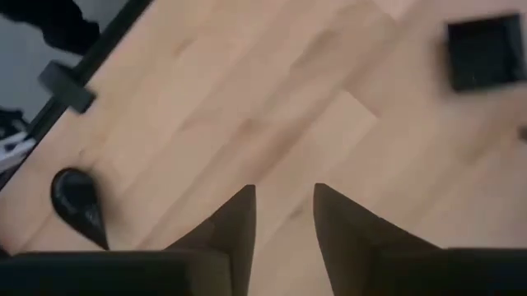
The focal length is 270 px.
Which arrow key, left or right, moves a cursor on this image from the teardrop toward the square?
right
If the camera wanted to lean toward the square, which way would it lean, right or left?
right
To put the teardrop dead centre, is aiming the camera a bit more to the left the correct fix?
yes
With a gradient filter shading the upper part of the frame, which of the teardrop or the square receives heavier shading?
the square
